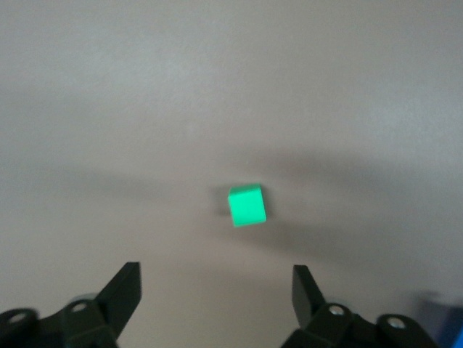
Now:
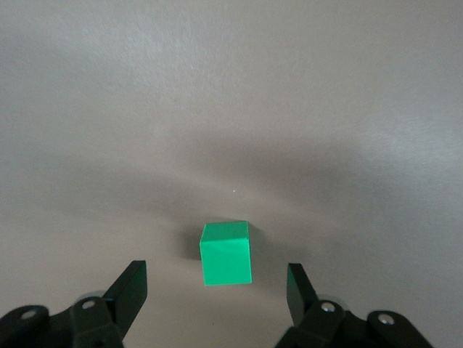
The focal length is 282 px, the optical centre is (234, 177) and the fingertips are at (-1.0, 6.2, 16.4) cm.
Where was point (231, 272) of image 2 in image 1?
[253, 213]
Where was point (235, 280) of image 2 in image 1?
[254, 219]
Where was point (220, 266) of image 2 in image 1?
[244, 210]
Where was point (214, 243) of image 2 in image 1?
[238, 195]
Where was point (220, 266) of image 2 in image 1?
[244, 210]
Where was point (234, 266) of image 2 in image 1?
[254, 209]
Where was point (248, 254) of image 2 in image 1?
[262, 200]
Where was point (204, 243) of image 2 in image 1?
[231, 197]
